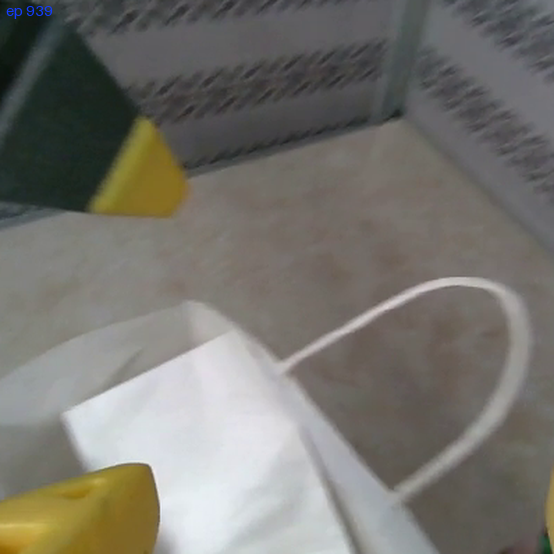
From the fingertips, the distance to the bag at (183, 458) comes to 0.197m.
